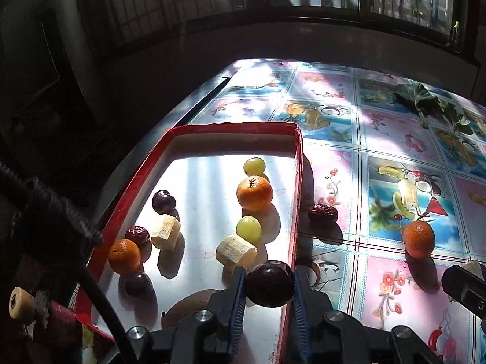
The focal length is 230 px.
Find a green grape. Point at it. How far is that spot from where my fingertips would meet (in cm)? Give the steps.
Where the fingertips would meet: at (269, 273), depth: about 13.1 cm
Green grape: at (248, 229), depth: about 20.0 cm
Ahead = object depth - fingertip depth = 20.0 - 13.1 = 6.9 cm
Right of the fingertips: about -1.8 cm
Down from the fingertips: about -2.2 cm
Total distance = sqrt(ahead^2 + right^2 + down^2) = sqrt(6.9^2 + (-1.8)^2 + (-2.2)^2) = 7.5 cm
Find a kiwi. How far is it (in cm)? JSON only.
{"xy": [197, 301], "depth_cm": 14.3}
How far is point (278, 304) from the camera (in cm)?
11.0
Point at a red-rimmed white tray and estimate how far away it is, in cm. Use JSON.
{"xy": [197, 162], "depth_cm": 29.5}
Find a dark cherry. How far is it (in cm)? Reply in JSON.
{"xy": [268, 283], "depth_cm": 10.8}
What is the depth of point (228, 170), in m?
0.278
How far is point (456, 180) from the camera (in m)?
0.244
